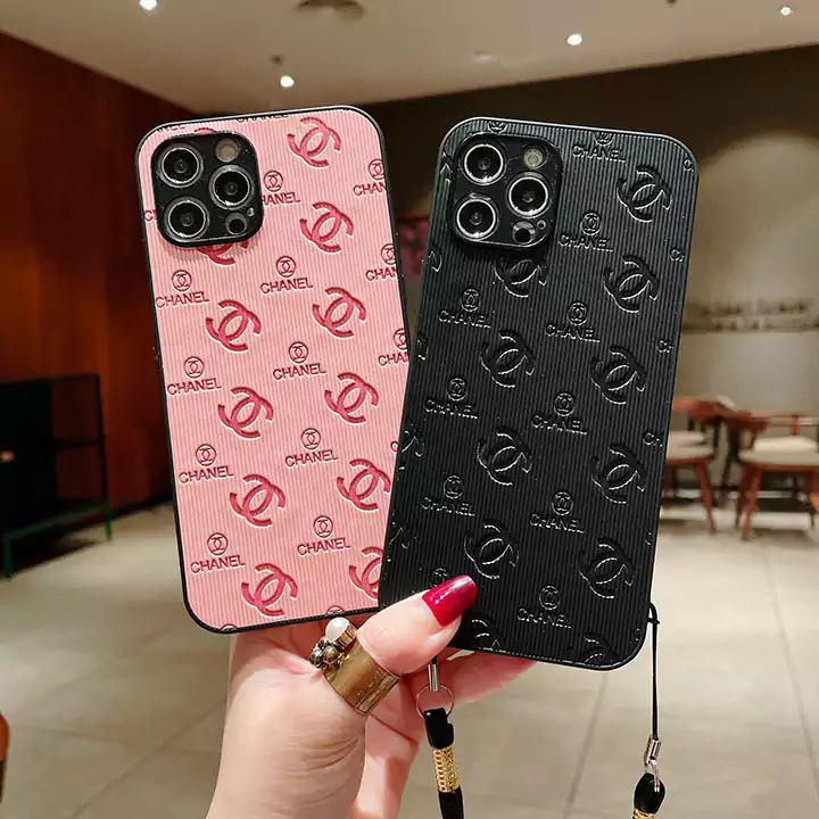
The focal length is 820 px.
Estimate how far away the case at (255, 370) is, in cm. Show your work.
Opposite edges: (252, 116), (308, 620)
Physical span ≈ 16.4 cm
Span in pixels = √((308 − 252)² + (620 − 116)²) = 507 px
Depth = focal length × physical span / span in pixels = 820 × 16.4 / 507 = 26.5 cm
